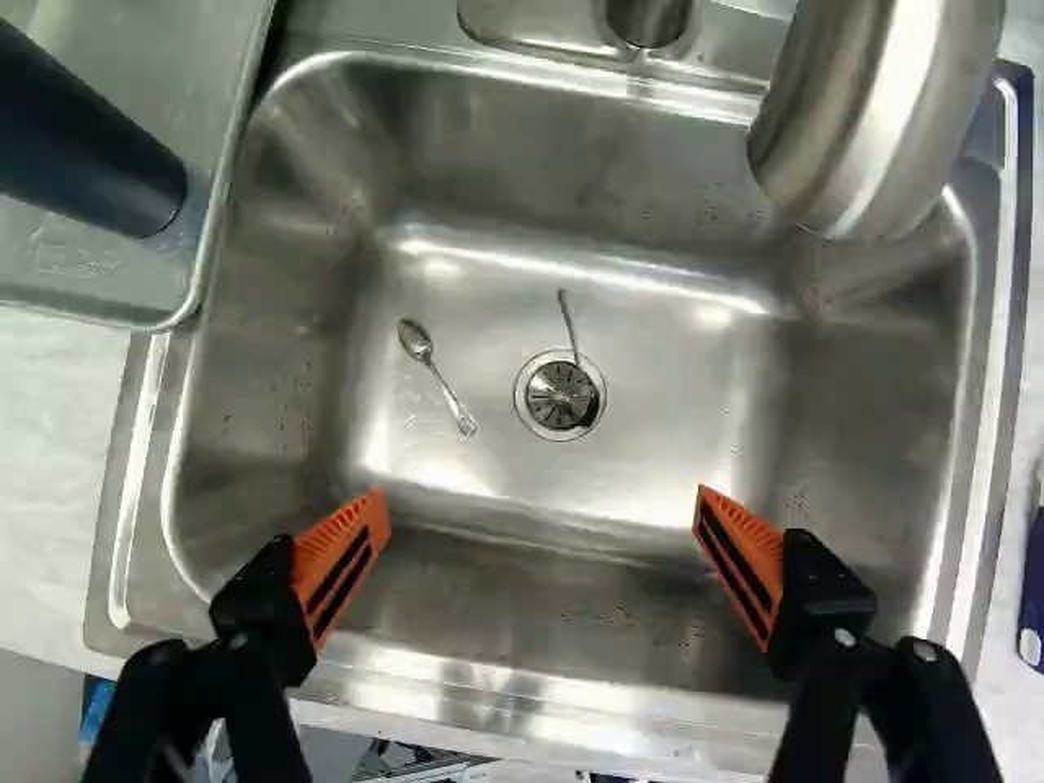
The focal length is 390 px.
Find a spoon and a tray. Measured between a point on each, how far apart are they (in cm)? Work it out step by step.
Spoon: at (437, 376), depth ≈ 47.7 cm
Tray: at (115, 269), depth ≈ 26.6 cm
Difference across the image ≈ 18.5 cm
Depth difference = 47.7 − 26.6 = 21.1 cm
Distance = √(difference across the image² + depth difference²) = √(18.5² + 21.1²) = 28.1 cm
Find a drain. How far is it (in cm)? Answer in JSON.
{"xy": [558, 397], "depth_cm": 48.3}
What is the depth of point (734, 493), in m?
0.463
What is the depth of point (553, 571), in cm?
40.2
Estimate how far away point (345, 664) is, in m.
0.263
